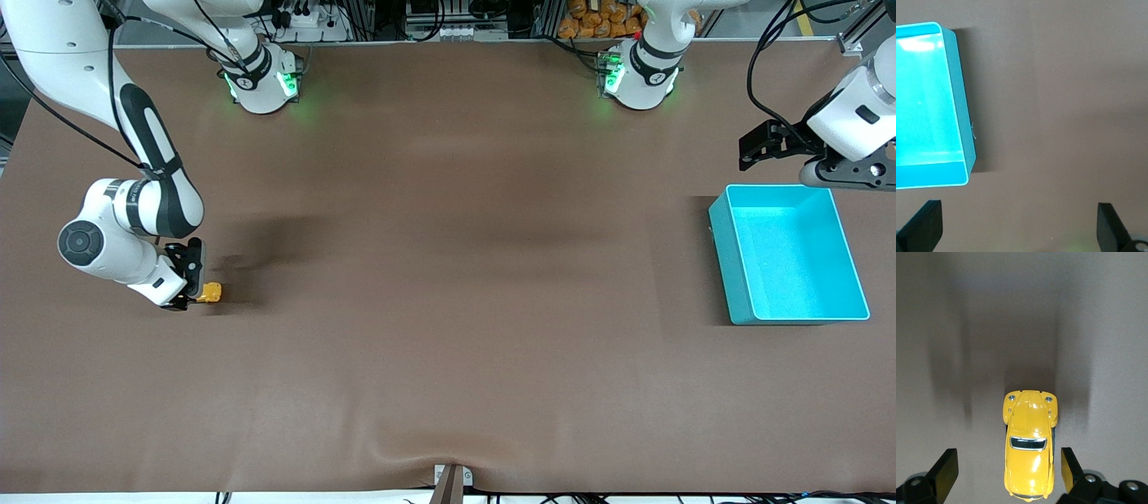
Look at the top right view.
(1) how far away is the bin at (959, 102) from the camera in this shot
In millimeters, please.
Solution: 556 millimeters
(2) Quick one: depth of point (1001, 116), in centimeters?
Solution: 61 centimeters
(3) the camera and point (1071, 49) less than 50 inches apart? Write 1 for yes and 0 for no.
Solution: 1
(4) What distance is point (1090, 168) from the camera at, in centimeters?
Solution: 63 centimeters
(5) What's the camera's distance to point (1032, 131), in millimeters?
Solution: 615 millimeters
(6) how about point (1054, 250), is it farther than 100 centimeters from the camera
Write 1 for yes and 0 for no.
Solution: 0
